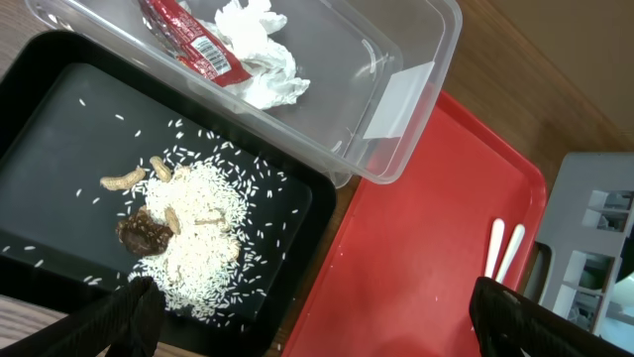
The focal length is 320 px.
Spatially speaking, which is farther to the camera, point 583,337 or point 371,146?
point 371,146

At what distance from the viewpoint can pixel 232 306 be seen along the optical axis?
315 mm

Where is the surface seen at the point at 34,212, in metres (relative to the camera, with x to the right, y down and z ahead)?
(-0.226, 0.026, 0.254)

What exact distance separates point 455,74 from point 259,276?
0.35m

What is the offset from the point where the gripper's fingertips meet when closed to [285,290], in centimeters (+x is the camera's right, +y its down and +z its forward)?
(-3.1, 7.6, 22.6)

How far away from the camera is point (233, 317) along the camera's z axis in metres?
0.32

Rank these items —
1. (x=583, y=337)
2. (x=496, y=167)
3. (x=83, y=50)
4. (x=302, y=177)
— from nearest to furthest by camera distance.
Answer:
(x=583, y=337)
(x=83, y=50)
(x=302, y=177)
(x=496, y=167)

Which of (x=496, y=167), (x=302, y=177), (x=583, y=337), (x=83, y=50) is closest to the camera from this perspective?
(x=583, y=337)

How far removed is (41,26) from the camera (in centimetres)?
25.4

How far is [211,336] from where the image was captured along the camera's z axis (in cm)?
30.2

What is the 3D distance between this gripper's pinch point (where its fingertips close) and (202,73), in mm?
209

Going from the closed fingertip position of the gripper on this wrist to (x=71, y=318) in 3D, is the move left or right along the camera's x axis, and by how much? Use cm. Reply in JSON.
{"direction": "left", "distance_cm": 5.1}

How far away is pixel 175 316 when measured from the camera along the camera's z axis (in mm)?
293

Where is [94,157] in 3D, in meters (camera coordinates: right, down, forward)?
(-0.188, -0.019, 0.268)

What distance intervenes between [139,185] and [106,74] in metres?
0.10

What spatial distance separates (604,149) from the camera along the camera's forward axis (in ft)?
1.84

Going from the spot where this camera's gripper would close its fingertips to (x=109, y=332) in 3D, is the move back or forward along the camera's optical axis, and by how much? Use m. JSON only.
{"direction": "back", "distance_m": 0.023}

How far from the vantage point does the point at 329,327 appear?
1.169 feet

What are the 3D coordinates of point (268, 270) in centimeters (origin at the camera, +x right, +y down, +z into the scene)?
(-5.0, 9.2, 32.9)

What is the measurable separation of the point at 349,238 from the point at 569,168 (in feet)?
1.29

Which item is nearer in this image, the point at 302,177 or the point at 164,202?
the point at 164,202

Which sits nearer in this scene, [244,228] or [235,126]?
[235,126]

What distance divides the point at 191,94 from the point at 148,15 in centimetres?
6.7

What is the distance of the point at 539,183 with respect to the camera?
0.47m

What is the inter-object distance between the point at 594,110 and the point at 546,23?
0.18m

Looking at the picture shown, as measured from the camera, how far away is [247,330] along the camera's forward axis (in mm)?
319

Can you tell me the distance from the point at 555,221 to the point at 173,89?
21.28 inches
